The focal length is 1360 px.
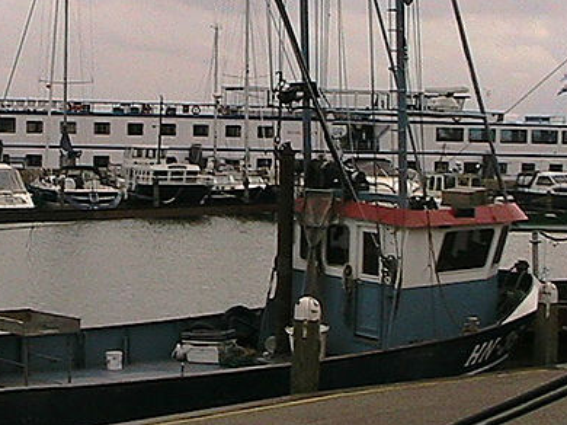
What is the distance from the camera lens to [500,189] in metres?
23.4

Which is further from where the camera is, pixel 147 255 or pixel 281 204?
pixel 147 255

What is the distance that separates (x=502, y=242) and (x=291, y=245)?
3.99m

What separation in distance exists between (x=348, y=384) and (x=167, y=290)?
29.8 metres

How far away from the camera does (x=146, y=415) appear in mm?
16623

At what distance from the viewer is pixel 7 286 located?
47426 millimetres

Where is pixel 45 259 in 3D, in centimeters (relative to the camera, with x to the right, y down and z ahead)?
(-980, 195, 5585)

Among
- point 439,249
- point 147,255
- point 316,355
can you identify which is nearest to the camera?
point 316,355

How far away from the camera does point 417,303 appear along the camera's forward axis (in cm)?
2087

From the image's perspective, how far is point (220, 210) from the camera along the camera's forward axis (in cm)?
2491

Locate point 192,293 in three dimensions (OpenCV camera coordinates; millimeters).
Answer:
(-3161, 2798, 47291)

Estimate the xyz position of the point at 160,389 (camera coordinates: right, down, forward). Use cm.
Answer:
(-151, 217, 1674)

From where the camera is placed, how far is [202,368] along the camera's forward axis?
20142mm

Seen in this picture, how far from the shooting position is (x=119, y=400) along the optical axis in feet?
53.6

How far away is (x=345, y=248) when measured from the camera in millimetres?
20870

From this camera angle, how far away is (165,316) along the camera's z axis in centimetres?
4071

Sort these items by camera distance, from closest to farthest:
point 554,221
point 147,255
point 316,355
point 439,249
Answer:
point 316,355, point 439,249, point 554,221, point 147,255

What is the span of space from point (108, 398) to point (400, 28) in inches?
282

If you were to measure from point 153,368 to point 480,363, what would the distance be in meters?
4.94

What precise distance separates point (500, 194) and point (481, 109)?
1471 millimetres

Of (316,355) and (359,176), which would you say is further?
(359,176)

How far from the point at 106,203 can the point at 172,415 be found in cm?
5999

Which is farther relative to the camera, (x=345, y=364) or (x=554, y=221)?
(x=554, y=221)
